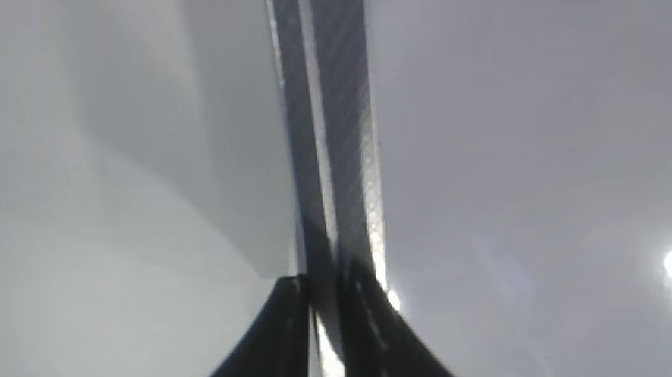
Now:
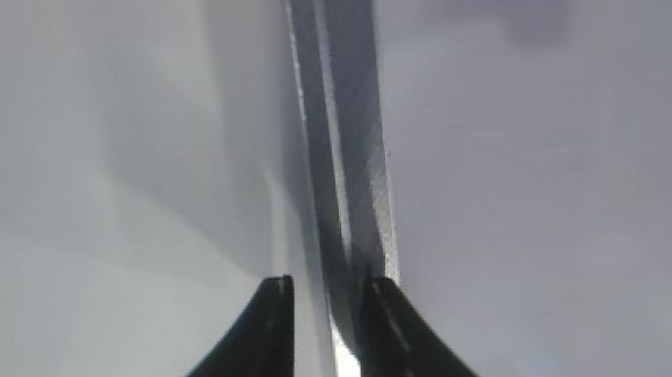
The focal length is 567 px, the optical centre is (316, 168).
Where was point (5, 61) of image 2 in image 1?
out of view
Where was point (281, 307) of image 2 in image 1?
on the gripper
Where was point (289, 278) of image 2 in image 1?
on the gripper
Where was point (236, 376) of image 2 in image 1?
on the gripper
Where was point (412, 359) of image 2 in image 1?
on the gripper
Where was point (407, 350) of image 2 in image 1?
on the gripper
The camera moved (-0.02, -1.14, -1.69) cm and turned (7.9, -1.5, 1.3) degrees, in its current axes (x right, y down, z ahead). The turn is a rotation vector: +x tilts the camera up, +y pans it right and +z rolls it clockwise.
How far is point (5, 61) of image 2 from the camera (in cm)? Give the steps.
In image 1: out of view, so can't triangulate
Estimated depth ~ 10.7 cm
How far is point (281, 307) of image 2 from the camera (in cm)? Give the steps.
In image 1: it moves with the camera, so can't triangulate
Estimated depth ~ 10.1 cm
